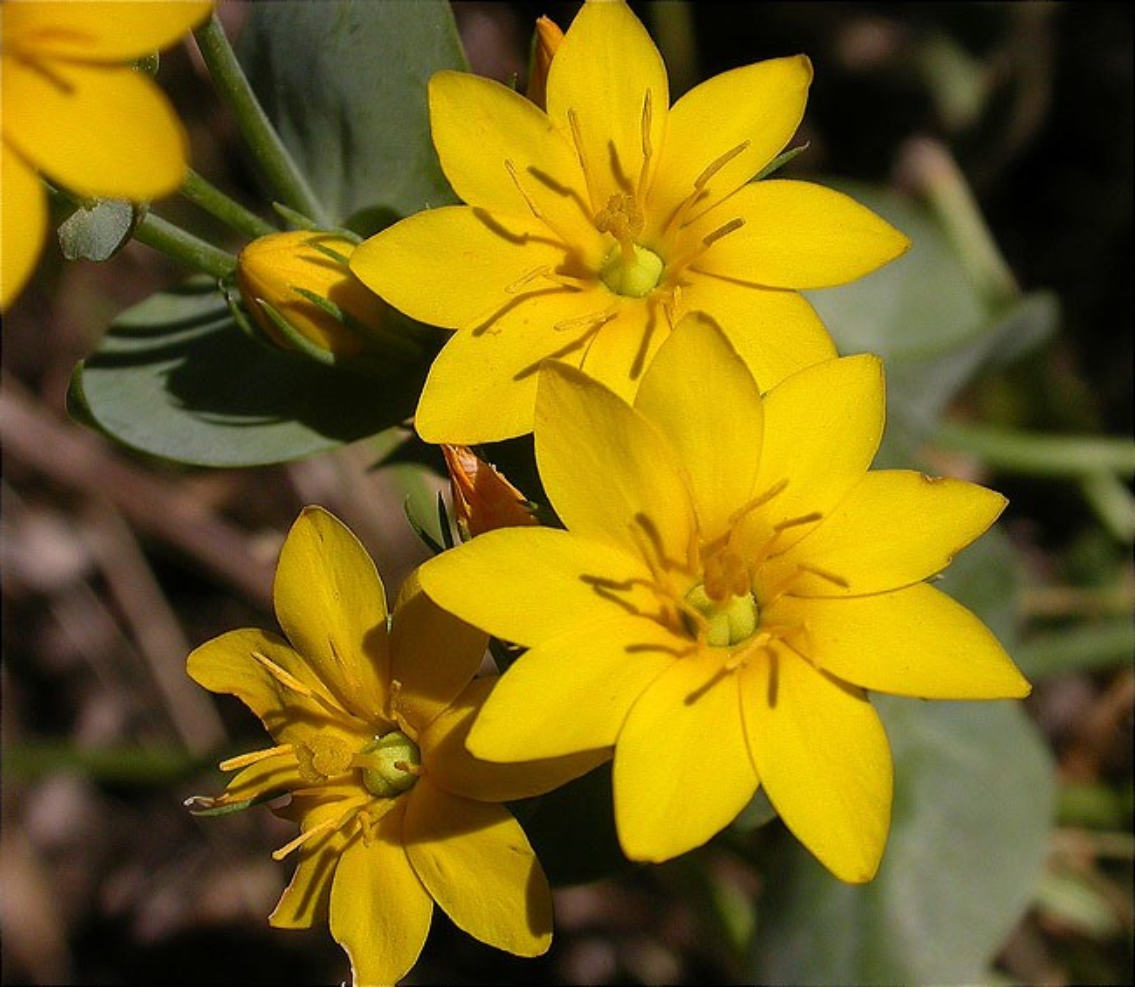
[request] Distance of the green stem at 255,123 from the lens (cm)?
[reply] 8.5 centimetres
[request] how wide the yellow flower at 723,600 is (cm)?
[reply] 1.8 centimetres
